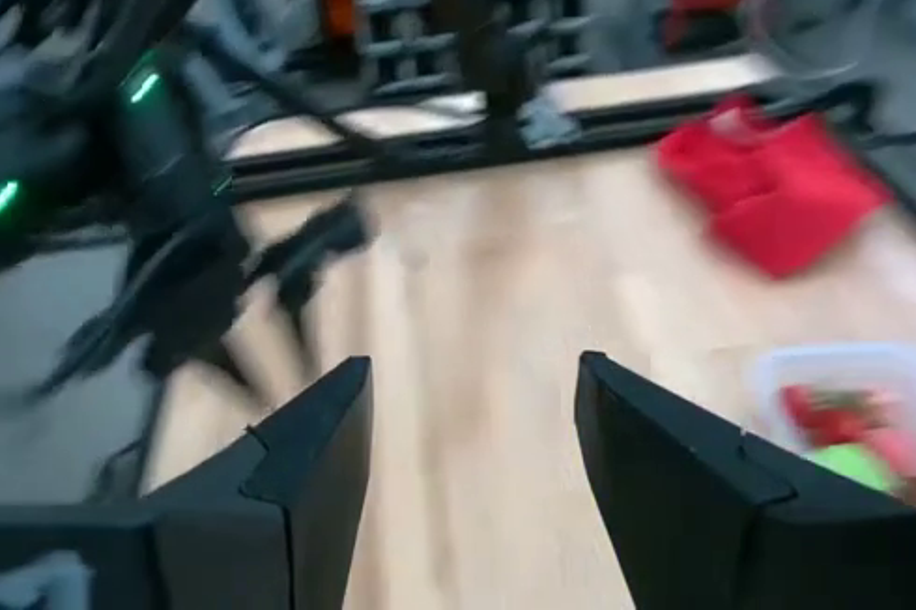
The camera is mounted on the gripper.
finger alignment to the pink fruit @ x=887, y=440 - right: 30.8 cm, down: 18.9 cm
sensor-to-pink fruit @ x=887, y=440 distance - 40.2 cm
